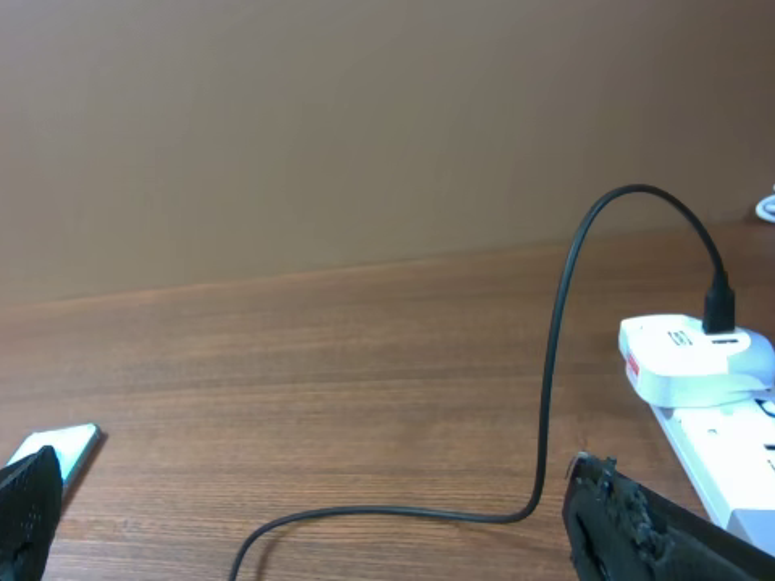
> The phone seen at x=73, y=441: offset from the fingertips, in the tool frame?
Left by 196 millimeters, down by 214 millimeters, forward by 258 millimeters
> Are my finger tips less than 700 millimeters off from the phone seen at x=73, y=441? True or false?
True
